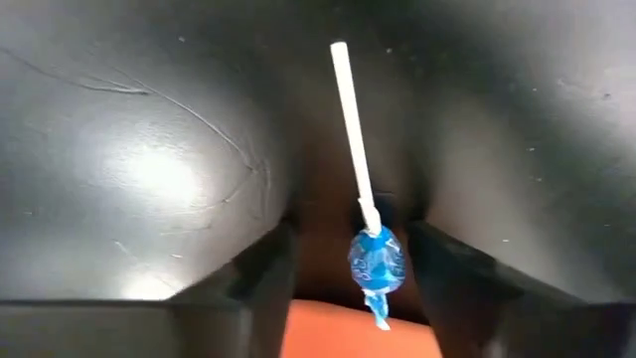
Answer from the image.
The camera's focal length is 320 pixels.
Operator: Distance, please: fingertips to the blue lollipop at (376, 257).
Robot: 1.5 cm
